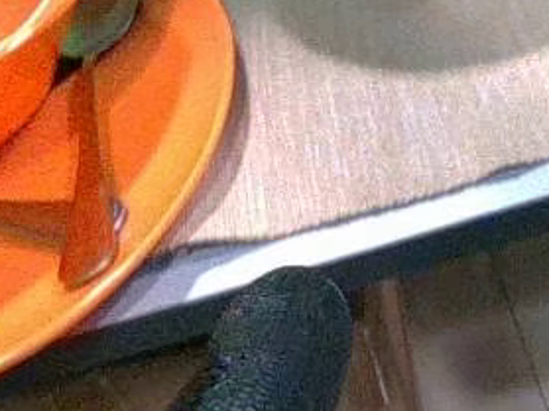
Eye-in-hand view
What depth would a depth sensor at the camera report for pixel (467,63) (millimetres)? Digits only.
276

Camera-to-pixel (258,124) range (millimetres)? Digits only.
286

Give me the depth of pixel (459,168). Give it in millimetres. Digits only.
243

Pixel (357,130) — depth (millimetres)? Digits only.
269

